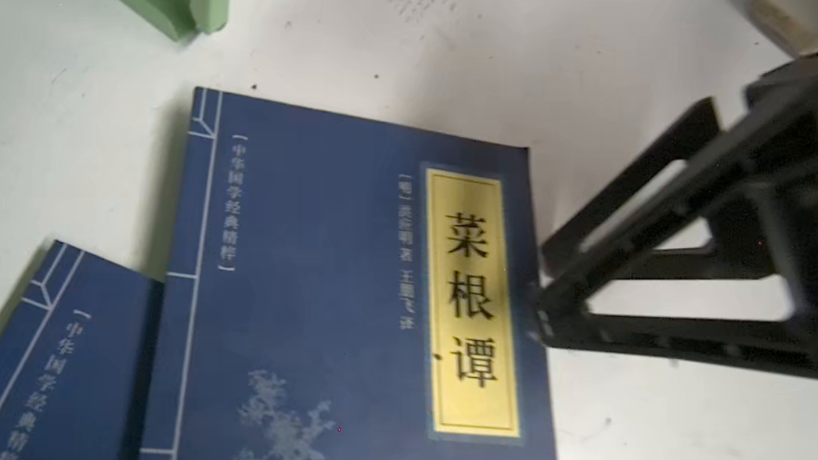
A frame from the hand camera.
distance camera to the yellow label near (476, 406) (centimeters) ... 17.5
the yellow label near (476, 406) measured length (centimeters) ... 9.3
